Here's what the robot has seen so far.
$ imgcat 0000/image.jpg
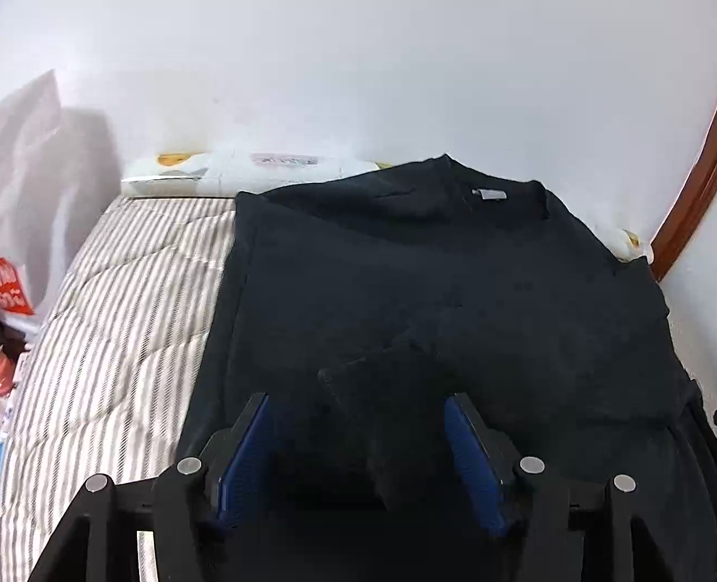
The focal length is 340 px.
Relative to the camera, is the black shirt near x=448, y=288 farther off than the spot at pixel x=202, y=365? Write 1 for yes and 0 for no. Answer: 1
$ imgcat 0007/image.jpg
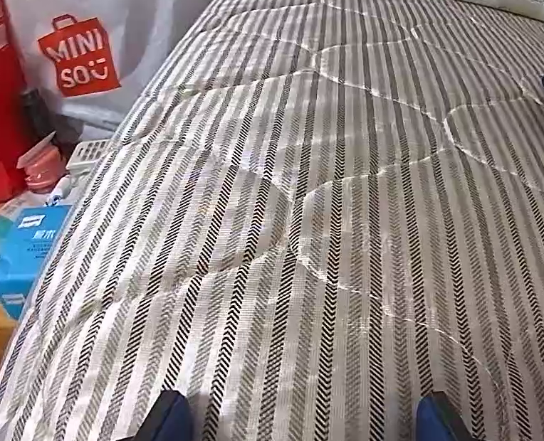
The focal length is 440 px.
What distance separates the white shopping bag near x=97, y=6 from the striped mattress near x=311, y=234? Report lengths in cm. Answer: My estimate is 36.3 centimetres.
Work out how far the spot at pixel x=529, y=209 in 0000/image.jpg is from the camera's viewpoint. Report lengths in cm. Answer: 36.6 centimetres, roughly.
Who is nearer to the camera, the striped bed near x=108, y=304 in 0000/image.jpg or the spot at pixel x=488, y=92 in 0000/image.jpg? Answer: The striped bed near x=108, y=304 in 0000/image.jpg, by the look of it.
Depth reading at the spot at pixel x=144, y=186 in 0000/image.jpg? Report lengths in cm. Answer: It's about 28.8 centimetres away.
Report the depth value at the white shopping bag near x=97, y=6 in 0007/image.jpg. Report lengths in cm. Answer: 37.8 centimetres.
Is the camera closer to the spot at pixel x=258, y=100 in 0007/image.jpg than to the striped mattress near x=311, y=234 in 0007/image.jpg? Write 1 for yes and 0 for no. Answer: 0
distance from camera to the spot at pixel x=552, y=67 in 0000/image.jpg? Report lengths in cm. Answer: Close to 30.1 centimetres.
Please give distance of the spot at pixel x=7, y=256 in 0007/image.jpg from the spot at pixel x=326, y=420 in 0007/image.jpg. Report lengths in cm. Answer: 30.8 centimetres or so.
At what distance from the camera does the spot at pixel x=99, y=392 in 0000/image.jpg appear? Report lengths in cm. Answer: 15.5 centimetres, roughly.
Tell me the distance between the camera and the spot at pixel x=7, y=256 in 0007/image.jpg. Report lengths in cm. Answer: It's about 31.2 centimetres away.
